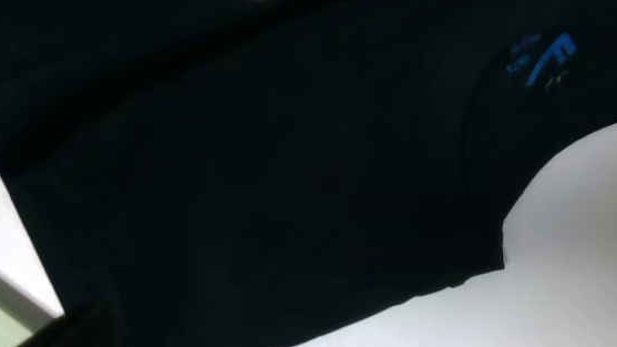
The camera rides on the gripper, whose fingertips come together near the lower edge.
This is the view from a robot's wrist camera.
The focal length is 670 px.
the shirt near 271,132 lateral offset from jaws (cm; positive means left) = +4.0
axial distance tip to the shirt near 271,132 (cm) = 19.0
